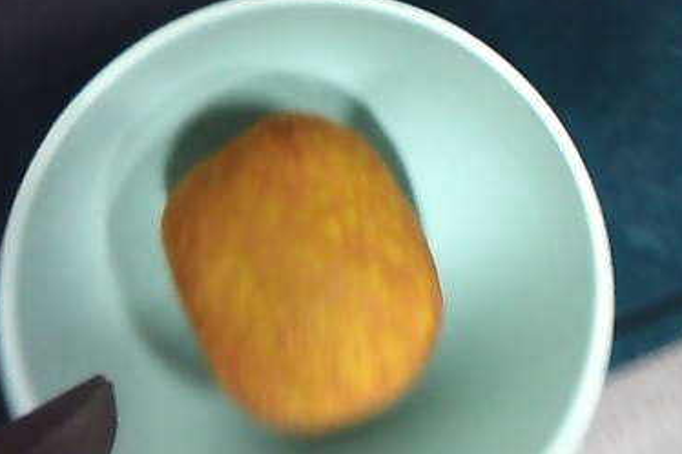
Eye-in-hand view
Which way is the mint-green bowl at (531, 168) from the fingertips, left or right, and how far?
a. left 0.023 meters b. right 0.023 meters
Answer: b
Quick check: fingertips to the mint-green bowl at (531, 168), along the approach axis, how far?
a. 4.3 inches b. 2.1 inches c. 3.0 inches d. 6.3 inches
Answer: c
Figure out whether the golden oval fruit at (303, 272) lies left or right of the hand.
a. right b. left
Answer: b
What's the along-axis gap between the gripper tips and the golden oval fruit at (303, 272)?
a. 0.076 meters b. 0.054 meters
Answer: b
